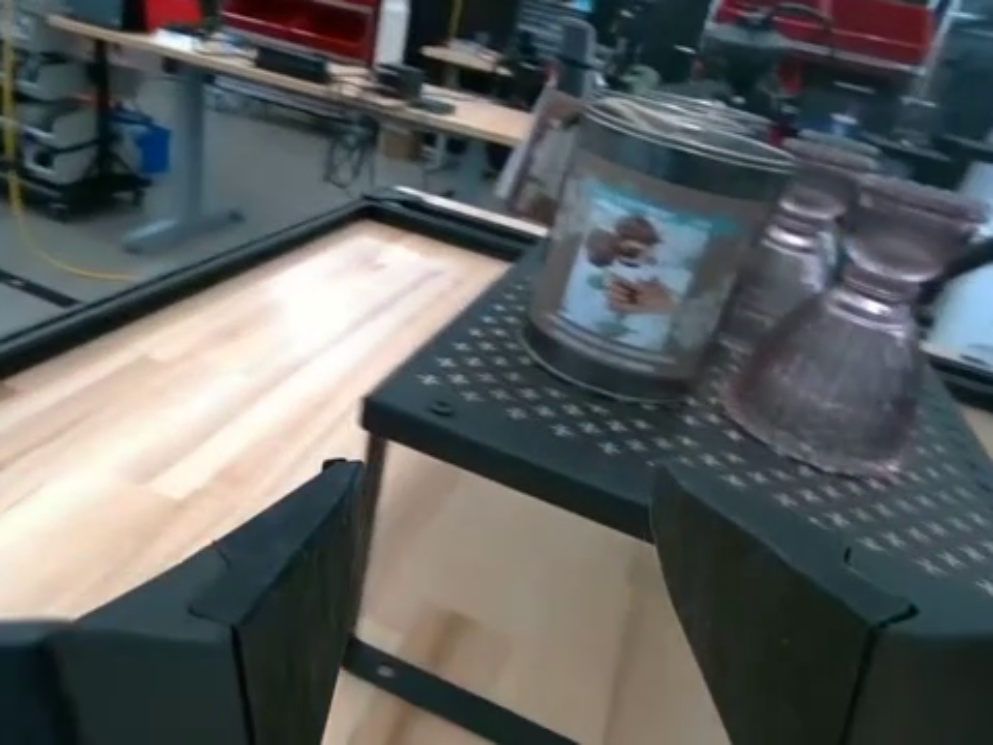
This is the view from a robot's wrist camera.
Operator: Would the gripper still be short of the silver holder at [644, 249] after advancing 2.5 inches in the direction it points?
Robot: Yep.
Operator: Looking at the image, is the silver holder at [644, 249] situated on the gripper's left or right? Tell me briefly.
Robot: Right, no doubt.
